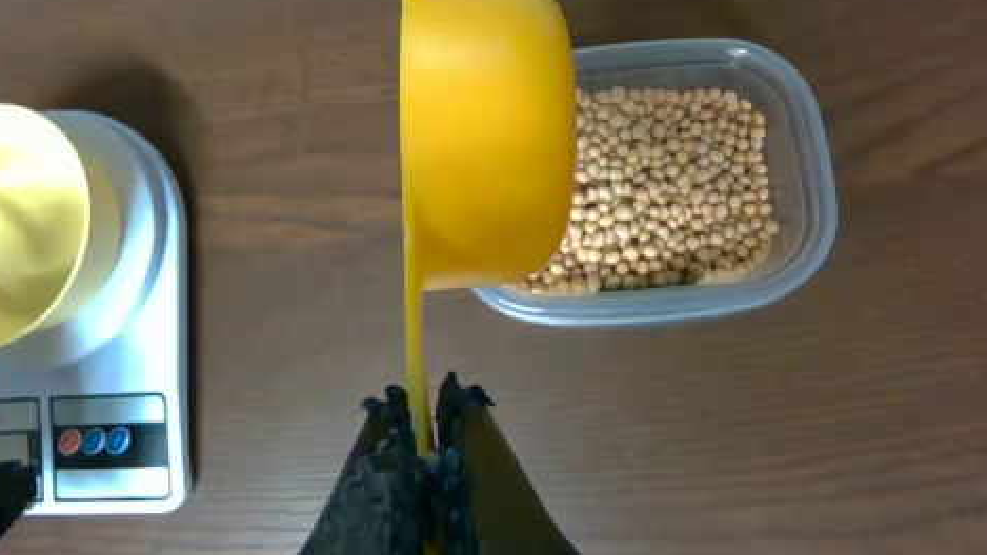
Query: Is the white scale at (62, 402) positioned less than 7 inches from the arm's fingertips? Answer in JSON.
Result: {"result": false}
